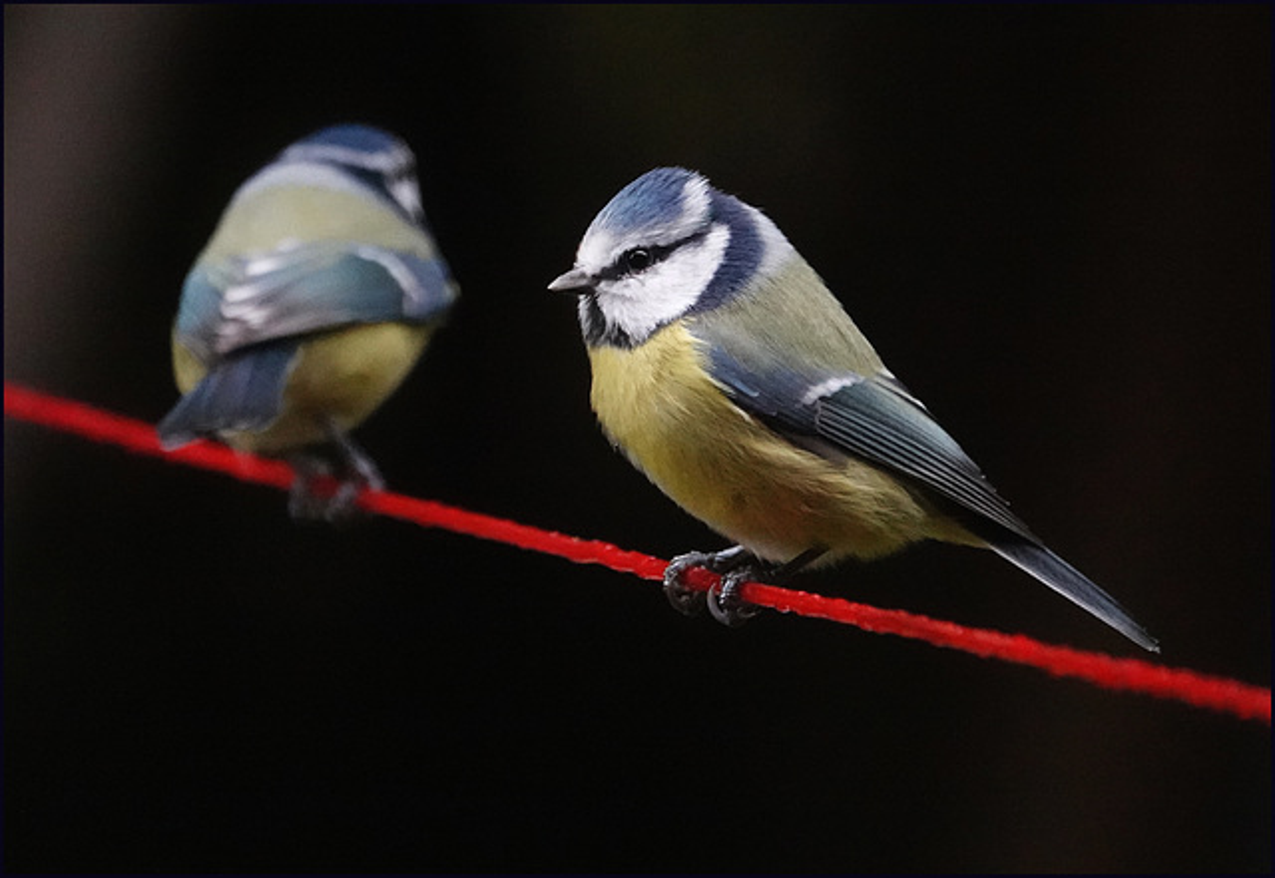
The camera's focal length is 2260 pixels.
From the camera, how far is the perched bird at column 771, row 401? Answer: 13.8 inches
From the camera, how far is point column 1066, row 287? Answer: 20.4 inches
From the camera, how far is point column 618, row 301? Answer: 13.3 inches
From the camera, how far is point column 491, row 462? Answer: 19.9 inches
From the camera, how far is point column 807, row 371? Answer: 13.6 inches
